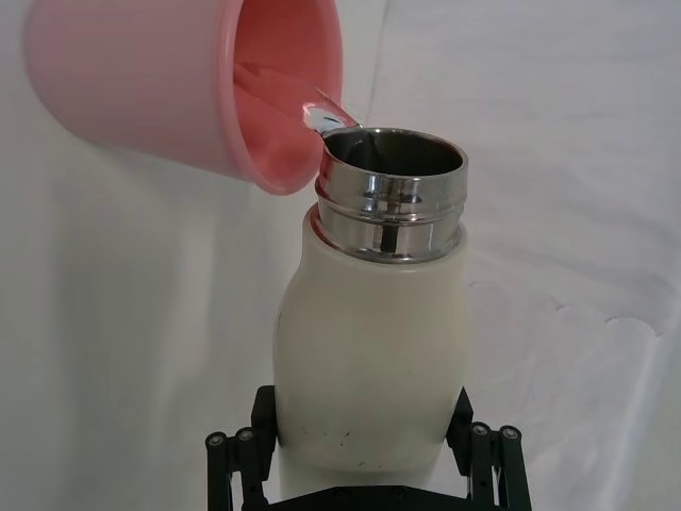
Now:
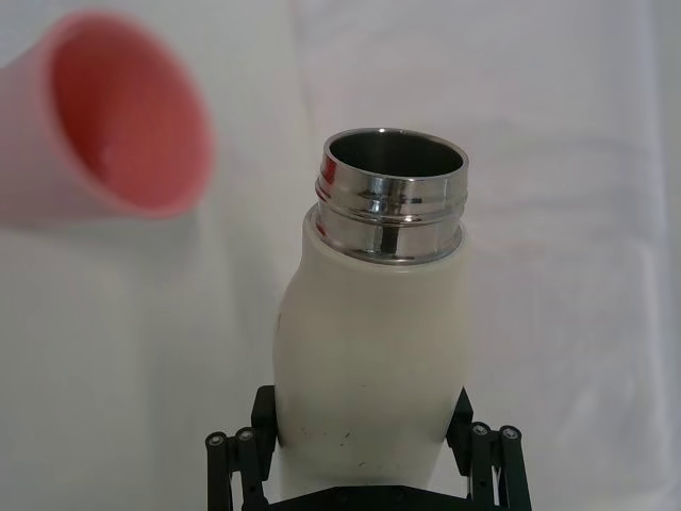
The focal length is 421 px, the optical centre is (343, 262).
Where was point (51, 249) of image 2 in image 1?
[115, 170]
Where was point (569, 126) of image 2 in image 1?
[625, 200]
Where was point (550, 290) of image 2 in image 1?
[550, 347]
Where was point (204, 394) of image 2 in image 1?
[206, 356]
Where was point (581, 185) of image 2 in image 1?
[615, 260]
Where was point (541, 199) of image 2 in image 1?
[572, 260]
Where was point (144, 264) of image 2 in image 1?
[193, 209]
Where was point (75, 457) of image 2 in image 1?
[77, 397]
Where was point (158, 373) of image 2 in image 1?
[173, 326]
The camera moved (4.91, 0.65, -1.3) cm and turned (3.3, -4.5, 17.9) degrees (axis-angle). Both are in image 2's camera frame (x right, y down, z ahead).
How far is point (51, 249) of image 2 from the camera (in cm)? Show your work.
In image 1: (115, 170)
Lens distortion: small
With the camera's turn undone = (115, 170) rotated by (-3.3, 4.5, -17.9) degrees = (144, 264)
Parallax in x = 144 − 51 = 93 px
Pixels from centre = 144 − 343 = -199 px
Depth = (focal length × move right − pixels from centre × move ahead) / parallax = (421 × 4.91 − (-199) × (-1.3)) / 93 = (2067.11 − 258.7) / 93 = 1808.41 / 93 = 19.4 cm
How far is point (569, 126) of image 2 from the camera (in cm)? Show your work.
In image 1: (625, 200)
Lens distortion: small
With the camera's turn undone = (625, 200) rotated by (-3.3, 4.5, -17.9) degrees = (640, 129)
Parallax in x = 640 − 569 = 71 px
Pixels from centre = 640 − 343 = 297 px
Depth = (focal length × move right − pixels from centre × move ahead) / parallax = (421 × 4.91 − 297 × (-1.3)) / 71 = (2067.11 − (-386.1)) / 71 = 2453.21 / 71 = 34.6 cm
